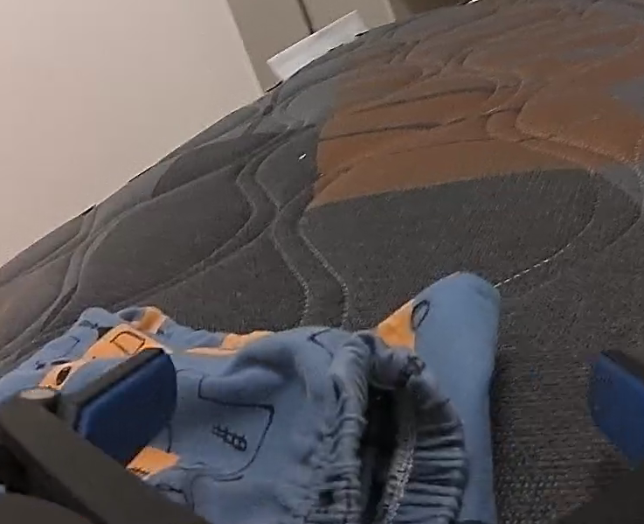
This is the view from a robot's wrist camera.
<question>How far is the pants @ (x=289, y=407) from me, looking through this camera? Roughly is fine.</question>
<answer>Roughly 6 inches.</answer>
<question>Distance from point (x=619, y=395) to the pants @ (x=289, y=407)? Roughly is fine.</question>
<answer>I get 3 inches.</answer>
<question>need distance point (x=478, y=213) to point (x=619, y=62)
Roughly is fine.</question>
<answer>Looks like 10 inches.</answer>
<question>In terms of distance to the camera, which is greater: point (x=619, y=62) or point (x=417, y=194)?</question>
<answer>Point (x=619, y=62) is the farther one.</answer>
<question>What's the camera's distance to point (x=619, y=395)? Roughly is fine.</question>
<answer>It's about 4 inches away.</answer>
